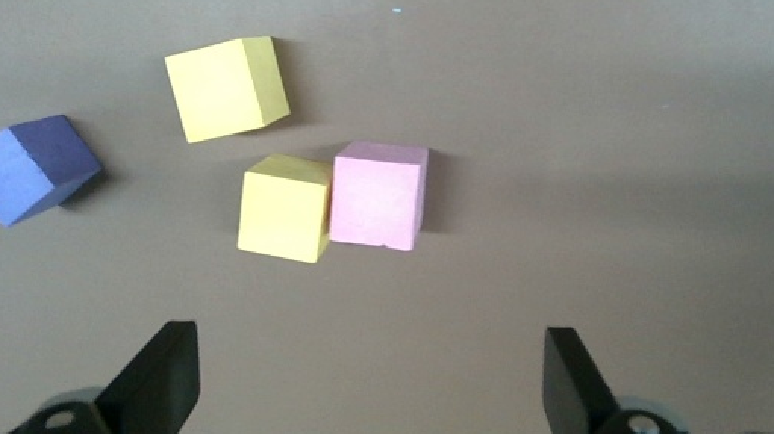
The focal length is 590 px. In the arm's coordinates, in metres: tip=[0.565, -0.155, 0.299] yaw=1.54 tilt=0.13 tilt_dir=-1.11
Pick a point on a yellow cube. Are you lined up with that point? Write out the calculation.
Yellow cube: at (227, 83)
Where the gripper would land: (441, 155)
Gap right in the image ≈ -0.144 m
Gap up in the image ≈ 0.064 m
Image right, in the arm's axes = (cos(yaw), sin(yaw)) = (cos(1.54), sin(1.54)) = (0.031, 1.000)
Image up, in the arm's axes = (-sin(yaw), cos(yaw)) = (-1.000, 0.031)
Move = gap right · image right + gap up · image up = -0.144 · (0.031, 1.000) + 0.064 · (-1.000, 0.031) = (-0.068, -0.142) m
New position = tip + move = (0.565, -0.155) + (-0.068, -0.142) = (0.497, -0.297) m
Length of the move = √((-0.068)² + (-0.142)²) = 0.157 m
Lined up (within 0.02 m)? 0.157 ≥ 0.02, so no
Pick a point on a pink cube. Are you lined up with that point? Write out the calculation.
Pink cube: at (379, 177)
Where the gripper would land: (441, 155)
Gap right in the image ≈ -0.039 m
Gap up in the image ≈ -0.004 m
Image right, in the arm's axes = (cos(yaw), sin(yaw)) = (cos(1.54), sin(1.54)) = (0.031, 1.000)
Image up, in the arm's axes = (-sin(yaw), cos(yaw)) = (-1.000, 0.031)
Move = gap right · image right + gap up · image up = -0.039 · (0.031, 1.000) + (-0.004) · (-1.000, 0.031) = (0.003, -0.039) m
New position = tip + move = (0.565, -0.155) + (0.003, -0.039) = (0.568, -0.194) m
Length of the move = √(0.003² + (-0.039)²) = 0.039 m
Lined up (within 0.02 m)? 0.039 ≥ 0.02, so no
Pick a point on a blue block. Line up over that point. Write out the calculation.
Blue block: at (35, 162)
Where the gripper would land: (441, 155)
Gap right in the image ≈ -0.305 m
Gap up in the image ≈ 0.006 m
Image right, in the arm's axes = (cos(yaw), sin(yaw)) = (cos(1.54), sin(1.54)) = (0.031, 1.000)
Image up, in the arm's axes = (-sin(yaw), cos(yaw)) = (-1.000, 0.031)
Move = gap right · image right + gap up · image up = -0.305 · (0.031, 1.000) + 0.006 · (-1.000, 0.031) = (-0.015, -0.305) m
New position = tip + move = (0.565, -0.155) + (-0.015, -0.305) = (0.550, -0.460) m
Length of the move = √((-0.015)² + (-0.305)²) = 0.305 m
Lined up already (within 0.02 m)? 0.305 ≥ 0.02, so no
